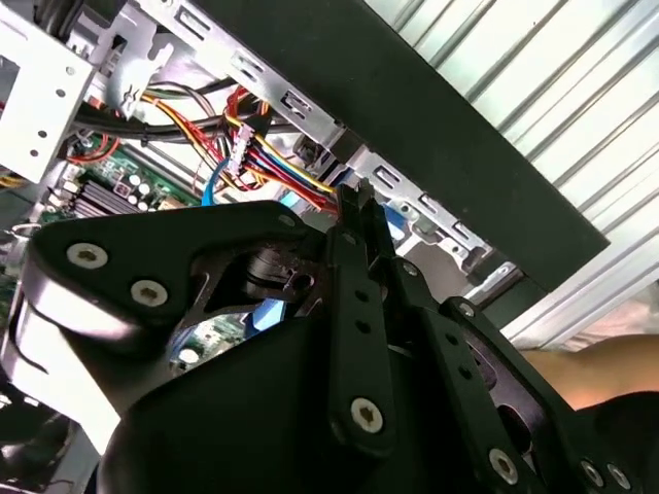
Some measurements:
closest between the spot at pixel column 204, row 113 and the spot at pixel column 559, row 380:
spot at pixel column 204, row 113
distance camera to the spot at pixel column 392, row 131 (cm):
15.6
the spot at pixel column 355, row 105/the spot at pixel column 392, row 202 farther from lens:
spot at pixel column 392, row 202
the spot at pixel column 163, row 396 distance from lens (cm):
6.0
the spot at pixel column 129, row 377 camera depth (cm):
6.9
